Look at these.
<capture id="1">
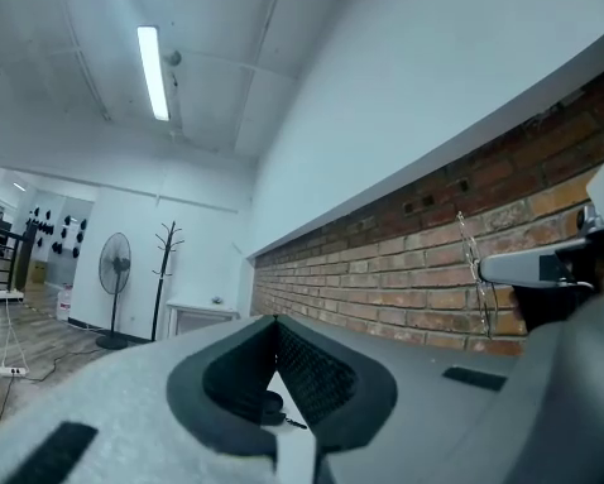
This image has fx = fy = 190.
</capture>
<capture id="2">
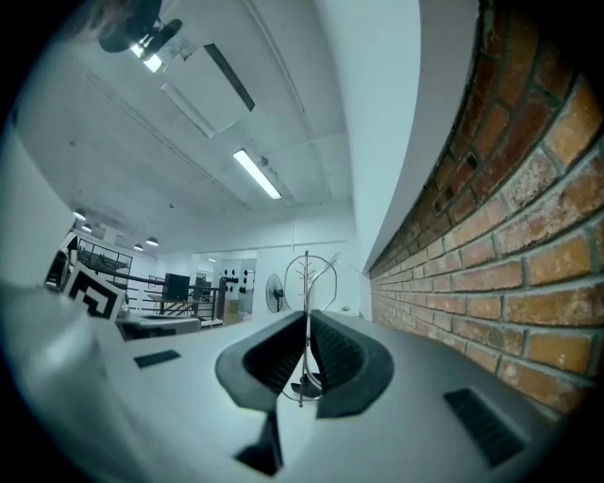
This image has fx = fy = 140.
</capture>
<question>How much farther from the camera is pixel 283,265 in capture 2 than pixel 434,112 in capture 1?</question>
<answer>2.915 m</answer>
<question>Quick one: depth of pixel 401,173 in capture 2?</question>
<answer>0.315 m</answer>
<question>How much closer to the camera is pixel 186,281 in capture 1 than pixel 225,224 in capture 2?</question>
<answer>2.053 m</answer>
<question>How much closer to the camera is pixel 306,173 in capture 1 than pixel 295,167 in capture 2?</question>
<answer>1.502 m</answer>
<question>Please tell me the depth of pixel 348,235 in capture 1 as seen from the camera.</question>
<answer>0.904 m</answer>
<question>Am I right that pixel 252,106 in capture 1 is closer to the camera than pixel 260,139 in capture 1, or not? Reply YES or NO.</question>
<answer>YES</answer>
